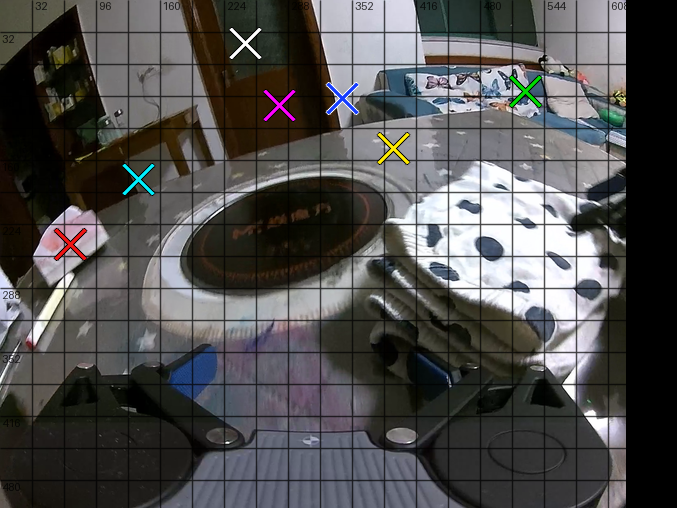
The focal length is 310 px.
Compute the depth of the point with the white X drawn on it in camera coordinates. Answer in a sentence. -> Relative to the camera, the point with the white X drawn on it sits at a depth of 1.93 metres.
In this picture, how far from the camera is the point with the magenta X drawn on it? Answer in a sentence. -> From the lens, the point with the magenta X drawn on it is about 2.22 metres away.
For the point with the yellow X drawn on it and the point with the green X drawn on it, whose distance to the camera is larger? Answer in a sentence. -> Between the point with the yellow X drawn on it and the point with the green X drawn on it, the greater distance from the camera belongs to the point with the green X drawn on it.
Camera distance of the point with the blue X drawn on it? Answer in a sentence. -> The camera is separated from the point with the blue X drawn on it by 2.06 metres.
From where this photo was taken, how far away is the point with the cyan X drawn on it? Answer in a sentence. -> The point with the cyan X drawn on it has a depth from the camera of 2.13 metres.
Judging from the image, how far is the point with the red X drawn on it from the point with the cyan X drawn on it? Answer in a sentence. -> Straight-line distance, the point with the red X drawn on it to the point with the cyan X drawn on it: 2.16 metres.
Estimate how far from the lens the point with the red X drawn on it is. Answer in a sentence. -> From the viewpoint of this photo, the point with the red X drawn on it is 0.34 metres away.
